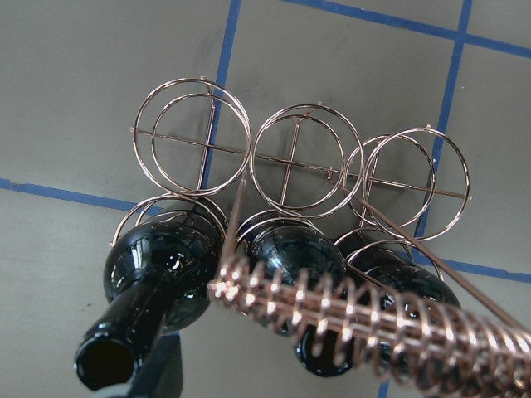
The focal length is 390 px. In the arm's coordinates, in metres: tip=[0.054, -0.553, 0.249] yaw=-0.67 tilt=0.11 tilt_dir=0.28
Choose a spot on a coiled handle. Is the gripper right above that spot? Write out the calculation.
Coiled handle: pixel (460, 354)
Going straight down, the gripper lands at: (264, 248)
Gap right in the image ≈ 0.030 m
Gap up in the image ≈ 0.021 m (measured parallel to the ground, though from here the point appears below the landing spot)
Image right, in the arm's axes = (cos(yaw), sin(yaw)) = (cos(-0.67), sin(-0.67)) = (0.784, -0.621)
Image up, in the arm's axes = (-sin(yaw), cos(yaw)) = (0.621, 0.784)
Move = gap right · image right + gap up · image up = 0.030 · (0.784, -0.621) + 0.021 · (0.621, 0.784) = (0.037, -0.002) m
Target = tip + move = (0.054, -0.553) + (0.037, -0.002) = (0.091, -0.555) m
Length of the move = √(0.037² + (-0.002)²) = 0.037 m
Lined up (within 0.02 m)? 0.037 ≥ 0.02, so no
